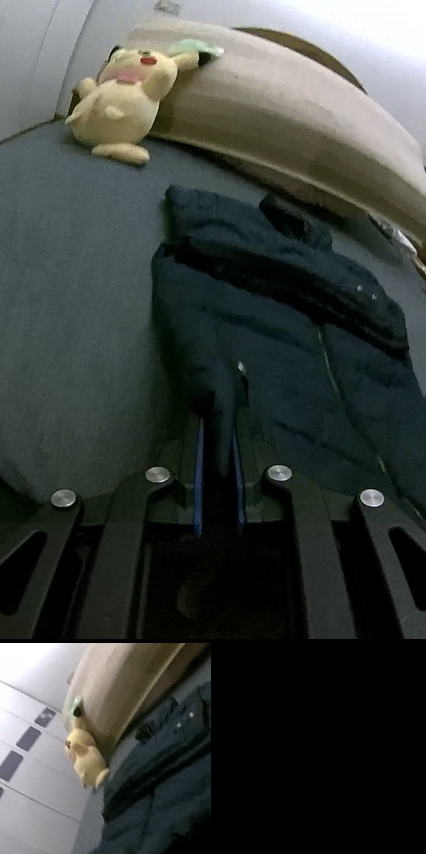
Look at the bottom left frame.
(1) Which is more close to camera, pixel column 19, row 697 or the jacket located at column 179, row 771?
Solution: jacket located at column 179, row 771
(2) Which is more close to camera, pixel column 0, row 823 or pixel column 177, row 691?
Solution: pixel column 177, row 691
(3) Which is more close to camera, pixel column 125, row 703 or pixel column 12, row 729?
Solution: pixel column 125, row 703
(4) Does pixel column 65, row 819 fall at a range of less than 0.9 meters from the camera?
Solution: No
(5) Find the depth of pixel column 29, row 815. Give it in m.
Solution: 1.58
